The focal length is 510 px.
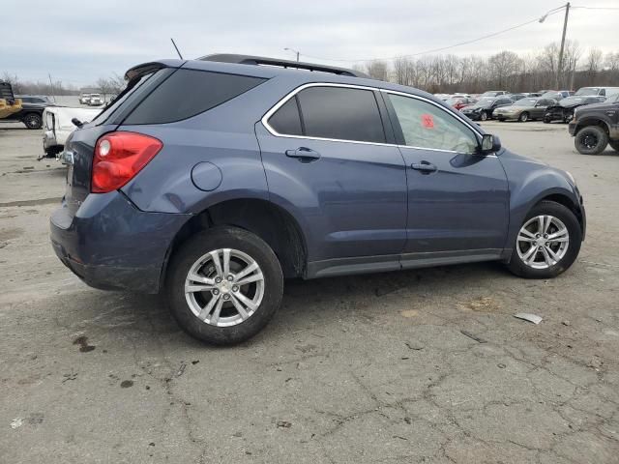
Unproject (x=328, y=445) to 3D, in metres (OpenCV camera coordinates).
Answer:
(0.09, 1.01, 2.40)

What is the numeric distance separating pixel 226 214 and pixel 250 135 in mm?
561

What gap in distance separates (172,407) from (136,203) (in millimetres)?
1178

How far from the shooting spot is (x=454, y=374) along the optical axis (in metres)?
3.03

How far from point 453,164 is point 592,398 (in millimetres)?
1974

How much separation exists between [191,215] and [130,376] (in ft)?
3.32

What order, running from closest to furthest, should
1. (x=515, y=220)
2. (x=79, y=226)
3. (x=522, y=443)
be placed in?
(x=522, y=443), (x=79, y=226), (x=515, y=220)

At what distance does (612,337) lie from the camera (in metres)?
3.52

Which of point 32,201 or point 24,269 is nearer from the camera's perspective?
point 24,269

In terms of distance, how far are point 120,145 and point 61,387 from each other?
1418 millimetres

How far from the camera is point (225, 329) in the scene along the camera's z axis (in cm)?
329

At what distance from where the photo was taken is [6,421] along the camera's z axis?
2533mm

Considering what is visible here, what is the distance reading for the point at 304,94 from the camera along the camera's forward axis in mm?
3545

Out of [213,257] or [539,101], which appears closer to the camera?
[213,257]

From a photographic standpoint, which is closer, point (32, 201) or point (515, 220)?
point (515, 220)

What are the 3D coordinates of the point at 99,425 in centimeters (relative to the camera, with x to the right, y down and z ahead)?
(-104, 96, 251)

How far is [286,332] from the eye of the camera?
3.61 metres

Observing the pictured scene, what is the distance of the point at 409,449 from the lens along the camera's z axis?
238cm

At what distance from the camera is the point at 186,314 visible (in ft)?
10.6

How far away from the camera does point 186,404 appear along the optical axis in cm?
271

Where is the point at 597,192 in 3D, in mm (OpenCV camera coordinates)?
(5129, -698, 9023)

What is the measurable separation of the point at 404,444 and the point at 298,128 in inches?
82.1

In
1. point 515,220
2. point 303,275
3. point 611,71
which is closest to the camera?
point 303,275
